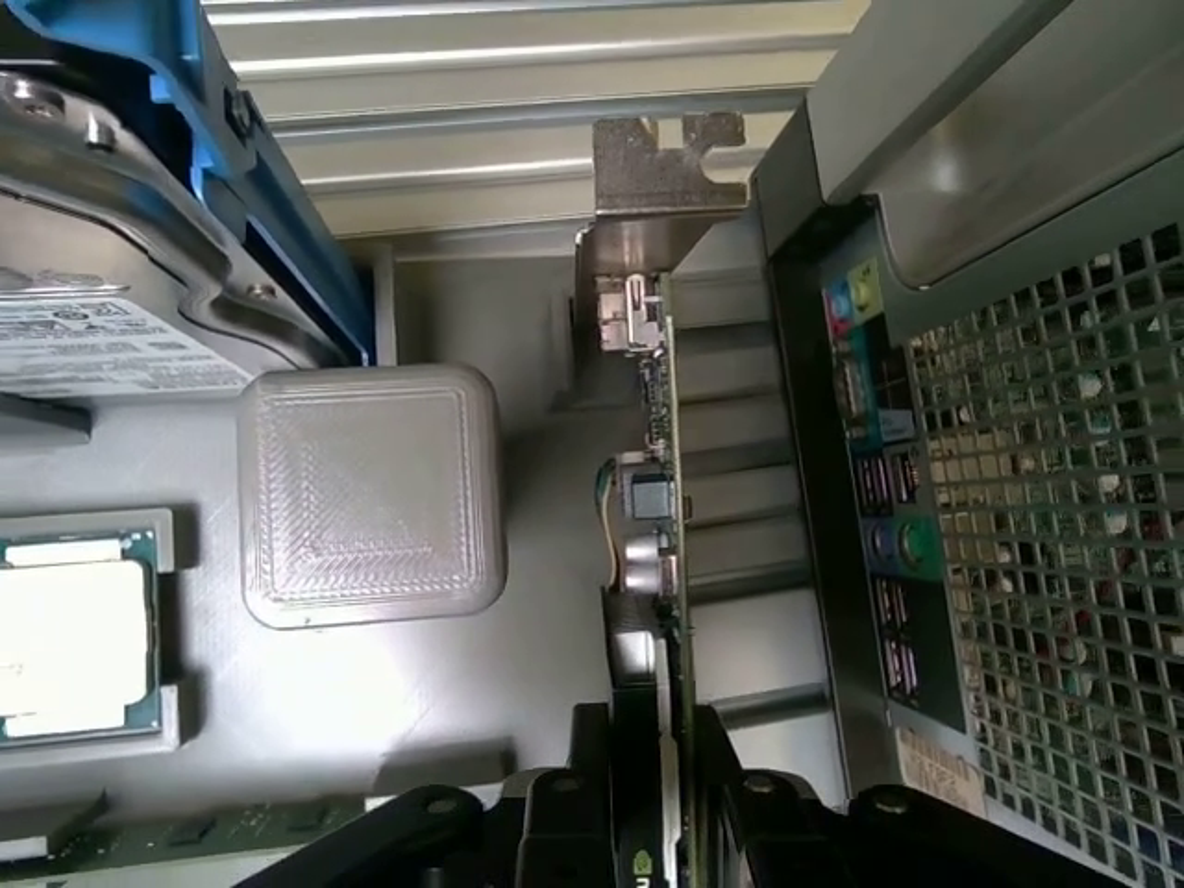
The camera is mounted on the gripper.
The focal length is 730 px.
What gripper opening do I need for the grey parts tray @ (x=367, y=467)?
0.029 meters.
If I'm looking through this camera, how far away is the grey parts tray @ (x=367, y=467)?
0.083 meters.
